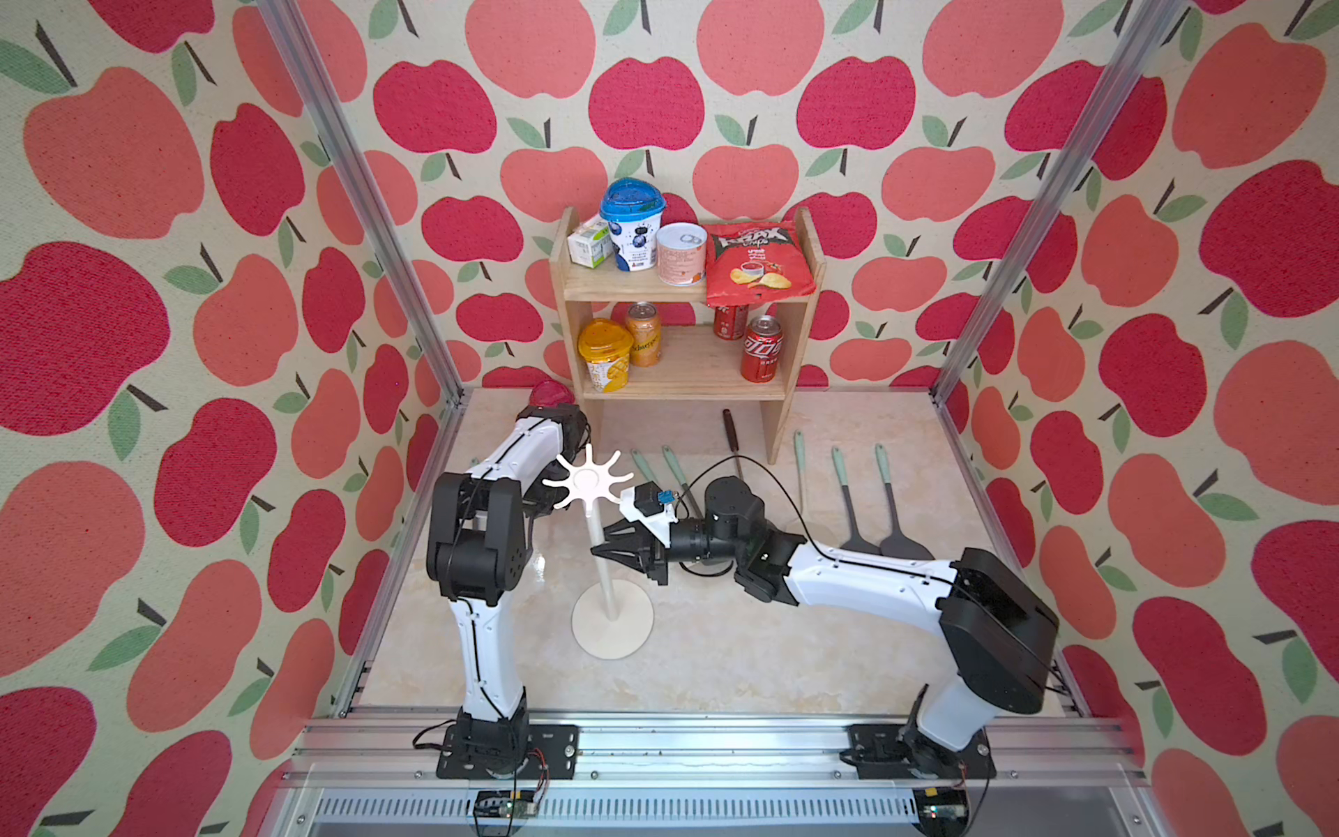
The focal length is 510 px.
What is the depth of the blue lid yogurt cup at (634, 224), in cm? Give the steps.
Edges: (607, 224), (662, 224)
Real size ~ 8.0 cm
Size in the image = 662 - 607 = 55 px
Depth = focal length * real size / size in the image = 510 * 8.0 / 55 = 74.2 cm
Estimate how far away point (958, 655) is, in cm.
46.7
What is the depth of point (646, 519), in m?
0.615
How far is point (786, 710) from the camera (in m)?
0.797
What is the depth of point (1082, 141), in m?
0.815
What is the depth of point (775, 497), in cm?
104.3
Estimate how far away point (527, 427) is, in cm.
70.6
